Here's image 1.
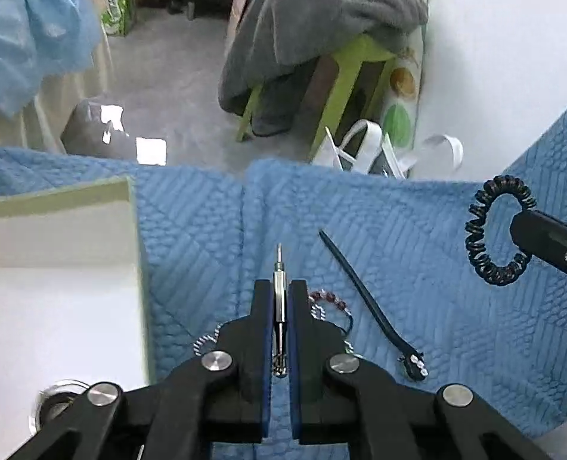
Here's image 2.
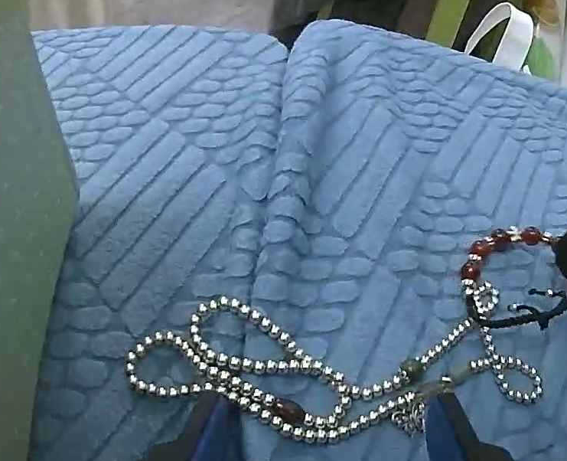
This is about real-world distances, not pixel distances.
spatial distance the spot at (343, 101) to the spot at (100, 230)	119 mm
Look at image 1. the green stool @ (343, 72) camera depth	694 mm
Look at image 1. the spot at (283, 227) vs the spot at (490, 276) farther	The spot at (283, 227)
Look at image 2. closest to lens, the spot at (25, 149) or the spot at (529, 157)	The spot at (25, 149)
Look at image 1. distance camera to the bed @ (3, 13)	323 mm
